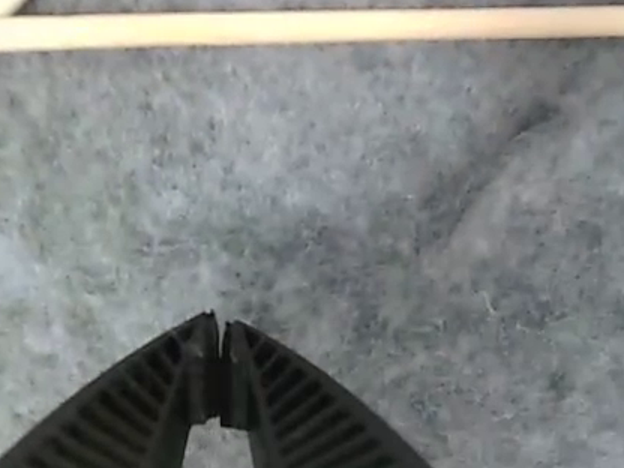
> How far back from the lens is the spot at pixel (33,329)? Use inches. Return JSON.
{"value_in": 5.0}
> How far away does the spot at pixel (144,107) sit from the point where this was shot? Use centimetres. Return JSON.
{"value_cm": 12.6}
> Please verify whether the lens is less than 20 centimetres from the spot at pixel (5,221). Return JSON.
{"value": true}
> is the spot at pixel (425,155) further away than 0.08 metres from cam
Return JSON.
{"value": true}
